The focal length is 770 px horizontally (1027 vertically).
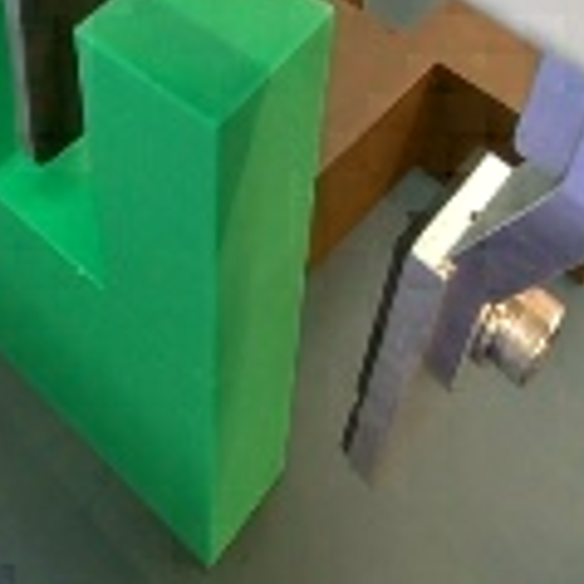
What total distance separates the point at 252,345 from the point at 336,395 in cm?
6.8

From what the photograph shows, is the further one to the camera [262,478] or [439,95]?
[439,95]

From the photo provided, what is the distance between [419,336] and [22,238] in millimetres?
95

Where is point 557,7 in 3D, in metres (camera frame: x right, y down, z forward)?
(0.021, -0.017, 0.070)

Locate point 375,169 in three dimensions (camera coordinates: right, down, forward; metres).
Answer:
(0.024, -0.027, 0.244)

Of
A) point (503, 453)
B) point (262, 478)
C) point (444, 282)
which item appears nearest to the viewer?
point (444, 282)

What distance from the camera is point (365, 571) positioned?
0.19 metres

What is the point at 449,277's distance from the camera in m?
0.11

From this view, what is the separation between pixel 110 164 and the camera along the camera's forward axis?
0.13 meters

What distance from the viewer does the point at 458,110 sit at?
25.0 centimetres

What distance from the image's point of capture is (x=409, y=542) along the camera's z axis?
0.19m

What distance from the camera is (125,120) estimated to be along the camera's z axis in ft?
0.41

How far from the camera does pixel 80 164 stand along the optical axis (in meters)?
0.17

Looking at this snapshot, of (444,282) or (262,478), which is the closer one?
(444,282)

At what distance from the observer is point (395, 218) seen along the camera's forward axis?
254 millimetres

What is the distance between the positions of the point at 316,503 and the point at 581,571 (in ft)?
0.21

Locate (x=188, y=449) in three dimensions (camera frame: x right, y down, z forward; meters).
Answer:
(-0.022, 0.025, 0.162)

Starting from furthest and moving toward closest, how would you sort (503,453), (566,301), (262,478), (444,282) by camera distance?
1. (566,301)
2. (503,453)
3. (262,478)
4. (444,282)

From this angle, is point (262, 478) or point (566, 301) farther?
point (566, 301)

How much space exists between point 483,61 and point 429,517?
0.355 feet

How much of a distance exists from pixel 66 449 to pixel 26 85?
76 mm

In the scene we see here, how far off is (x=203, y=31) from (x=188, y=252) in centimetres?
2.7

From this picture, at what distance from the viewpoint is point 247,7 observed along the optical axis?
134 mm
